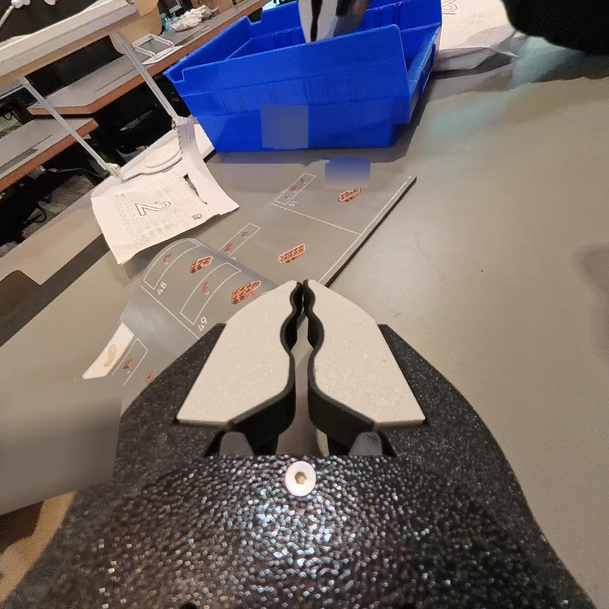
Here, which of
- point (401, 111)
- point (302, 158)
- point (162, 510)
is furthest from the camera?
point (302, 158)

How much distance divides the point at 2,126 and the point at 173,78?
14.854 feet

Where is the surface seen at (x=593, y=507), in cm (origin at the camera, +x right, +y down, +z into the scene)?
(12.5, 8.8, 11.1)

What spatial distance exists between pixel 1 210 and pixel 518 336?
7.299 ft

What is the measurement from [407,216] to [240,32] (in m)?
0.43

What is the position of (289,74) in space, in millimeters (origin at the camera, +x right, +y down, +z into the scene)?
(-15, -238, 264)

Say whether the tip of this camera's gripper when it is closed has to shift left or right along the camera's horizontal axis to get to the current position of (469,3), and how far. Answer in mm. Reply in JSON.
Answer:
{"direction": "right", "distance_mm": 237}

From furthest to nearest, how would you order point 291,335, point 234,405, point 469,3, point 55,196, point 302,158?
point 55,196
point 469,3
point 302,158
point 291,335
point 234,405

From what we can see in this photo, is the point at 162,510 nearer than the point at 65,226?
Yes

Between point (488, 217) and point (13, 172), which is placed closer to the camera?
point (488, 217)

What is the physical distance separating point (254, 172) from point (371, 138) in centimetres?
15.0

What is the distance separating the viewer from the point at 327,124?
297 mm

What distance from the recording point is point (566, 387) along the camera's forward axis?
0.446 ft

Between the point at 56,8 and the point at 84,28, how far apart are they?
2.8 cm

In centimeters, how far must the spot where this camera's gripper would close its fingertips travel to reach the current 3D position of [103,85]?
198.9

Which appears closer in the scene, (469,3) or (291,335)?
(291,335)

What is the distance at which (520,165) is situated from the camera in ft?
0.76

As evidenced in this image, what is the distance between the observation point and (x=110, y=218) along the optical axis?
0.29 metres

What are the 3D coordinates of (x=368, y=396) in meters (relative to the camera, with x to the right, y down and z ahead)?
(0.017, 0.025, 0.069)

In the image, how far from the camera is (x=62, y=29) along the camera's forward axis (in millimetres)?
304

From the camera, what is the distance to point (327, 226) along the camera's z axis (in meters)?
0.24

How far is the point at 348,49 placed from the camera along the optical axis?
9.04 inches

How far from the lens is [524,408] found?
0.14 metres

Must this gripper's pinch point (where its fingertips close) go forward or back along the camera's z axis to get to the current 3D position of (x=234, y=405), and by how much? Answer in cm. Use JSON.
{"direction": "back", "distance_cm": 7.7}

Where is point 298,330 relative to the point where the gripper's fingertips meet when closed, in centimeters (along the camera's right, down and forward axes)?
(-0.4, 3.1, 4.9)

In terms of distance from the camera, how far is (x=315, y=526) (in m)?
0.04

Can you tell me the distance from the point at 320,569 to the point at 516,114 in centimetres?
40.8
